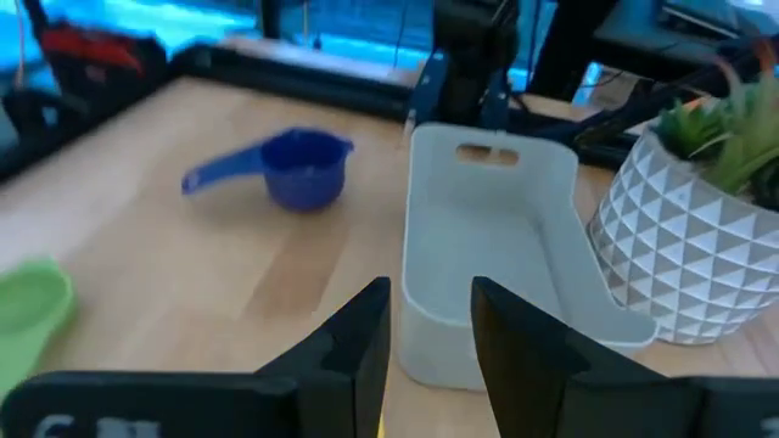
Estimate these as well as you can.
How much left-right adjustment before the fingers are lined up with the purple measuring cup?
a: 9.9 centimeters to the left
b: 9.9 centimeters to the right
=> a: 9.9 centimeters to the left
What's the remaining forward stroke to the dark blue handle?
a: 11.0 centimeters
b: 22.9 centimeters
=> b: 22.9 centimeters
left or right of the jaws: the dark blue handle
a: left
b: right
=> a: left
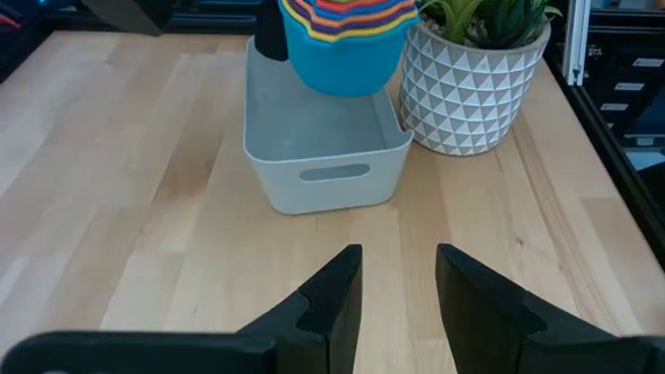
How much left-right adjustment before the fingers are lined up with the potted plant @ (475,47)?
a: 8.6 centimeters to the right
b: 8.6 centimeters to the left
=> a: 8.6 centimeters to the right
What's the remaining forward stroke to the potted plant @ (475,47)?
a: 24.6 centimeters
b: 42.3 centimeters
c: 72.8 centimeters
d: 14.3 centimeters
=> a: 24.6 centimeters
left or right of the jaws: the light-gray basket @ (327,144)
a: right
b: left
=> b: left
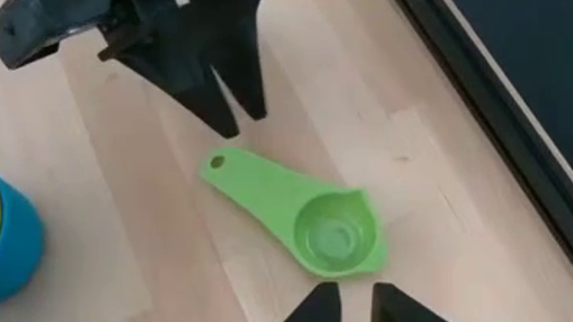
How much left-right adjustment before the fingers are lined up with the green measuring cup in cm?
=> 0.4 centimeters to the left
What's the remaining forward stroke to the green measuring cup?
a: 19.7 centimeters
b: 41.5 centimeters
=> a: 19.7 centimeters
